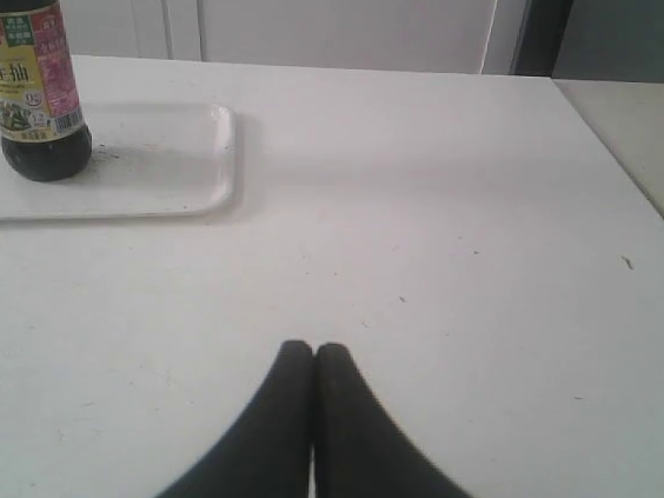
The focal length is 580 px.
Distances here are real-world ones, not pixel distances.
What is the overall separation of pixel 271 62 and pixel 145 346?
923 millimetres

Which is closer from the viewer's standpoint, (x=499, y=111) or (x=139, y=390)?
(x=139, y=390)

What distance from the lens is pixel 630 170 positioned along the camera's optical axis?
0.529 meters

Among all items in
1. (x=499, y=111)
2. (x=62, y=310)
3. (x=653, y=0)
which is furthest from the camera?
(x=653, y=0)

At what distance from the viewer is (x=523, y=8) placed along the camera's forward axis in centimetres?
107.7

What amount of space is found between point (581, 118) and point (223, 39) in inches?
29.55

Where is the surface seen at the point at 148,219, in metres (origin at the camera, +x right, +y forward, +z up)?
(-0.136, 0.426, 0.022)

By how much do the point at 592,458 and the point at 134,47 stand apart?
3.635 ft

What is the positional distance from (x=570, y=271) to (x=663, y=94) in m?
0.396

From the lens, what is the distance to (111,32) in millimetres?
1115

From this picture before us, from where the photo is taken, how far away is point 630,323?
1.206 ft

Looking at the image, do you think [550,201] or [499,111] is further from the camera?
[499,111]

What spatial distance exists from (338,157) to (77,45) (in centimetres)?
85.9

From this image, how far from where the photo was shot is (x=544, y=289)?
1.273 ft

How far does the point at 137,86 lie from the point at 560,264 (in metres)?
0.464

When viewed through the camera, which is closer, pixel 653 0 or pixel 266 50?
pixel 653 0

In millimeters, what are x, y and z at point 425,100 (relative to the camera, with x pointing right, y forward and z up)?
(101, 626, 160)

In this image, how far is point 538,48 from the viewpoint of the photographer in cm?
106.3

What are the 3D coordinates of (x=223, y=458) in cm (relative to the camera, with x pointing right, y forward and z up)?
(-1.4, 7.6, -2.7)

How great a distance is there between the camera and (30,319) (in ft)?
1.117

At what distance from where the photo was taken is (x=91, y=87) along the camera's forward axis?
2.010ft

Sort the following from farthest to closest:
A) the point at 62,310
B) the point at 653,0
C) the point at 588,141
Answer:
the point at 653,0 > the point at 588,141 > the point at 62,310

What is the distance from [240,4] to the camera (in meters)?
1.083
